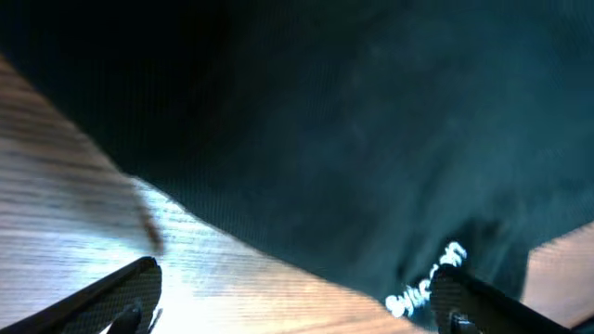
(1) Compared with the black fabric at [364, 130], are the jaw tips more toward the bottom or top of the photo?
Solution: bottom
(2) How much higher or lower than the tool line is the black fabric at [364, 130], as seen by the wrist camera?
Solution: up 4.1 cm
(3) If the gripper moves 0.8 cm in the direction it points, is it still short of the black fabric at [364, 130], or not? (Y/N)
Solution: Y
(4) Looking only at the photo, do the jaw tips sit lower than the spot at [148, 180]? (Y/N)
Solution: Y
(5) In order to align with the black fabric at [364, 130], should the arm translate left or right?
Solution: right
